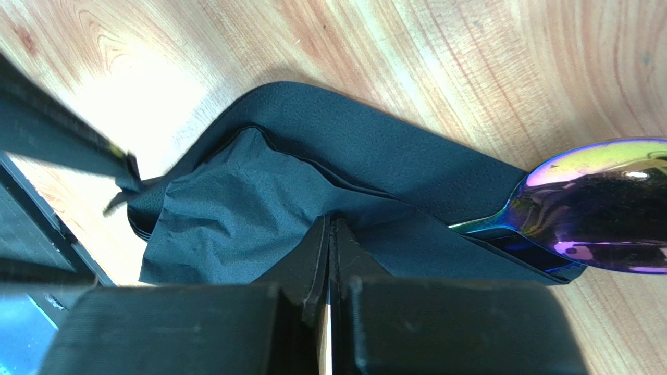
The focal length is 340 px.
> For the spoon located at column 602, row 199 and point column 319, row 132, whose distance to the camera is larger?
point column 319, row 132
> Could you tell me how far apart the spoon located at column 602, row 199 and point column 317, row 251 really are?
3.1 inches
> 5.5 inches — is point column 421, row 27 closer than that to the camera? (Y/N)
Y
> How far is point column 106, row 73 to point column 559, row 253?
8.4 inches
